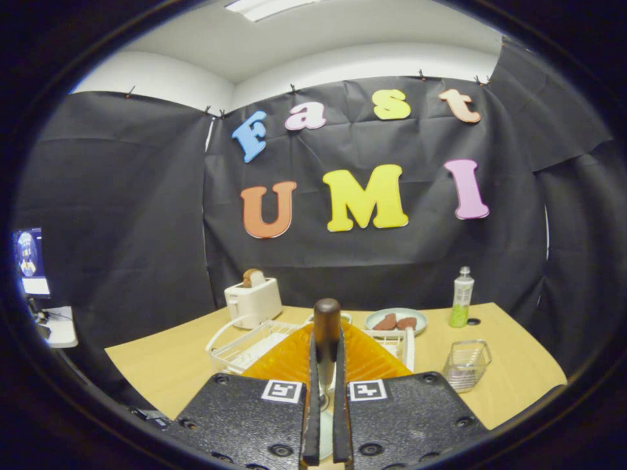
Tell me how far it is between the point at (467, 143) and the point at (326, 132). Report lengths in mm. Just the number.
693
Looking at this photo, is the point at (232, 307) or the point at (285, 166) farther from where the picture was taken?
point at (285, 166)
So how far away from us is the point at (202, 293) in this picture? Report lengths in mm. Just the number.
1053
What's the z-distance of the point at (203, 192) from the camera? Report lengths in mm. Just the number.
1122
Camera distance of the point at (326, 132)? Report lengths in mm. Just the number.
926
how far away is the point at (467, 143) from the camera in this shot
Report lengths in mm. Just the number.
688
How far does the camera sit from the point at (247, 225)? Report lengths in mm. Just the number.
1061
I want to know how far the point at (232, 307) is from the point at (202, 293). Report lengths in mm. Just the number.
577
